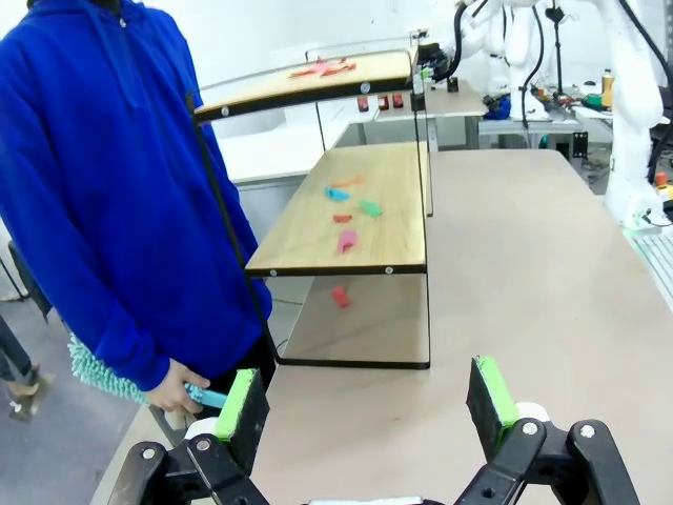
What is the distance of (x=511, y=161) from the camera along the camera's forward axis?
3.153 ft

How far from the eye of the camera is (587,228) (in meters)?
0.640

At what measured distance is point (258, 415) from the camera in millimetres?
126

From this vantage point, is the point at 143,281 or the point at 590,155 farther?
the point at 590,155

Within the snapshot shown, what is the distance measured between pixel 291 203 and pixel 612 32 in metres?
0.829

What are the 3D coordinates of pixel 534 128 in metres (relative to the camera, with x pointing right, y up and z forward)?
(1.034, 0.693, 1.776)

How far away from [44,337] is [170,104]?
2365 millimetres

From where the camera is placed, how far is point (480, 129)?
1.900 metres

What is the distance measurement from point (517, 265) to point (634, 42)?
0.619m

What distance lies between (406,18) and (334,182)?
125.11 inches

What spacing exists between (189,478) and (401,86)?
28.9 cm

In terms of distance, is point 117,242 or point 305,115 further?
point 305,115

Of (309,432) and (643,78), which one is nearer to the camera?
(309,432)

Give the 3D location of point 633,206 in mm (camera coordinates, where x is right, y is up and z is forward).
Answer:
(790, 141, 808)

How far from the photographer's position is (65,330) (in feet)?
6.618

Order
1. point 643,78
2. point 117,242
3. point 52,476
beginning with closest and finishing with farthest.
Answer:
point 117,242, point 643,78, point 52,476

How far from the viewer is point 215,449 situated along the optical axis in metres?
0.091

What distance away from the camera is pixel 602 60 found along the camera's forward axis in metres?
2.607

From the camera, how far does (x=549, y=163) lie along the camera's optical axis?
0.918 metres

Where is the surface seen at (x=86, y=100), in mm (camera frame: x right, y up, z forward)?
(-349, 218, 411)

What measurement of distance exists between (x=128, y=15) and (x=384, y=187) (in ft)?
1.647

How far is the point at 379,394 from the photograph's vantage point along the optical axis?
1.450 feet

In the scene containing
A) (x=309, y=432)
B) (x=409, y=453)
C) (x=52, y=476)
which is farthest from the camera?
(x=52, y=476)
